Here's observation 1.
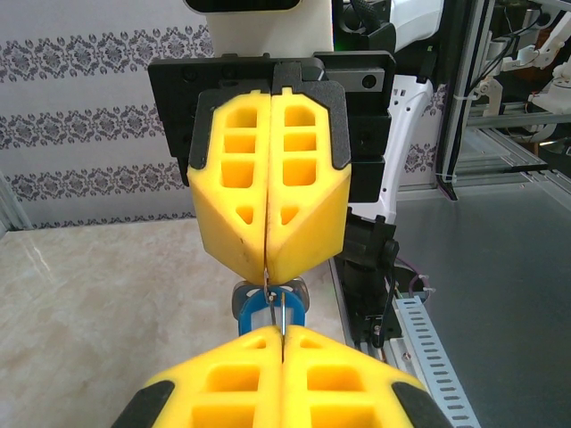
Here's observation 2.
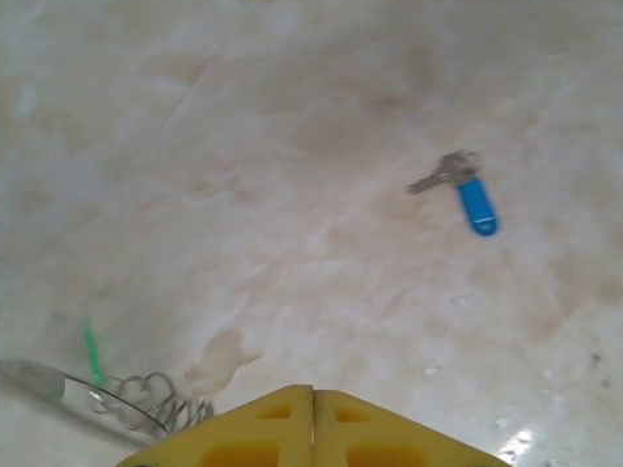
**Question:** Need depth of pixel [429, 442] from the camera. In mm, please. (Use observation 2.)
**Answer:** It's roughly 72 mm from the lens.

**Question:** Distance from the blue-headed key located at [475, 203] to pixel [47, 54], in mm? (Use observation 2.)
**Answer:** Looks like 306 mm.

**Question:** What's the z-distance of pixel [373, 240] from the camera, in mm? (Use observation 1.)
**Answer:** It's about 463 mm away.

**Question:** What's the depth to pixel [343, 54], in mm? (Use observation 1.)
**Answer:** It's roughly 147 mm from the lens.

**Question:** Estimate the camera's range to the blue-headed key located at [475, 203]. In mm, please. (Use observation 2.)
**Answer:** I'd say 361 mm.

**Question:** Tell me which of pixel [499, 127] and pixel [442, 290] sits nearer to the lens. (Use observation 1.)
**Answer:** Pixel [442, 290] is closer to the camera.

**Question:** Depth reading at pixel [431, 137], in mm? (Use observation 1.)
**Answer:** 757 mm, roughly.

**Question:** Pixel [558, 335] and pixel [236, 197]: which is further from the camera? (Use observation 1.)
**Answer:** Pixel [558, 335] is further.

